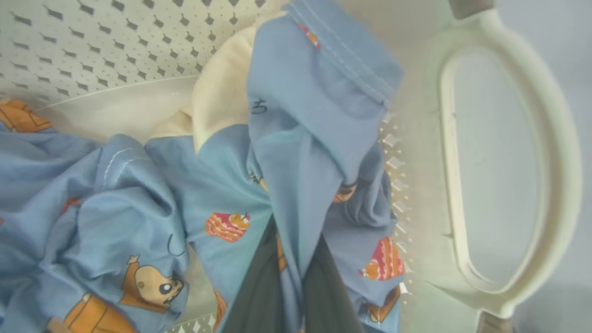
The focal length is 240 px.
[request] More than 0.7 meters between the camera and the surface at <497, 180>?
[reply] no
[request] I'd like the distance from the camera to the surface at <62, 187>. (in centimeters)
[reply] 12.2 centimeters
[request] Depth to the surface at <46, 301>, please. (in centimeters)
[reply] 10.0 centimeters
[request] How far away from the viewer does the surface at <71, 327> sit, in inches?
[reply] 4.0 inches
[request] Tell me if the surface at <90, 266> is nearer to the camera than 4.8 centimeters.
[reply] no
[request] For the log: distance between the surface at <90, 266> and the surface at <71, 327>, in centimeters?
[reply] 2.6 centimeters
